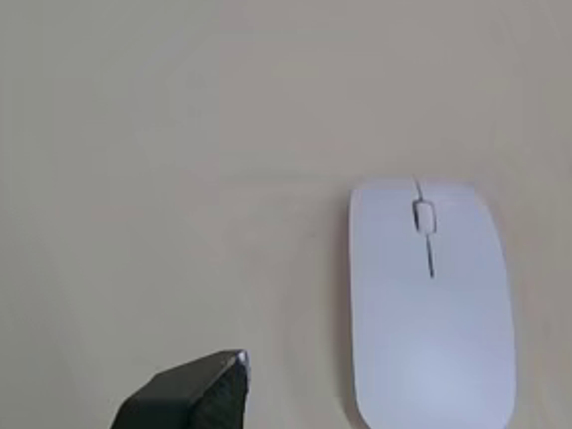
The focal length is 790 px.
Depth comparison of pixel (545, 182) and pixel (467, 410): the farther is pixel (545, 182).
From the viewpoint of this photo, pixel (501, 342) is 25 cm away.
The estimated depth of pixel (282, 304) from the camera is 27 cm.
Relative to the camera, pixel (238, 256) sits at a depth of 28 cm.
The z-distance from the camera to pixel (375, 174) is 30 cm.
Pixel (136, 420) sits 7 cm from the camera.
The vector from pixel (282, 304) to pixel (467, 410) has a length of 7 cm.
